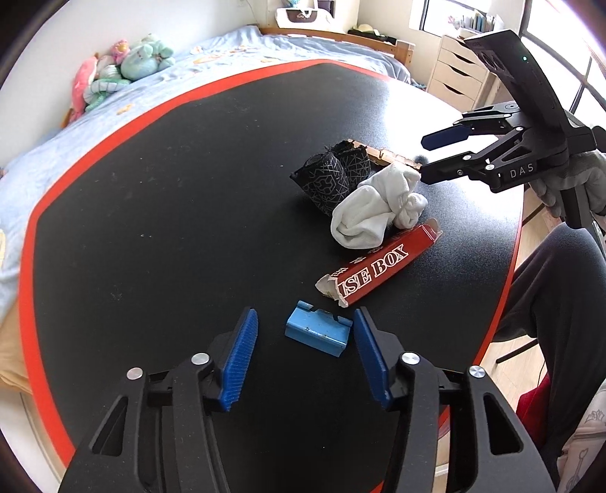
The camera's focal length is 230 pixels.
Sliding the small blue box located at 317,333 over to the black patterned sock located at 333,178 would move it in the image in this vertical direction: up.
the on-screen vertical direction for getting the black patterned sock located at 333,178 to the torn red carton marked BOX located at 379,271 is down
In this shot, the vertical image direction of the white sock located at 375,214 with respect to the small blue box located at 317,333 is up.
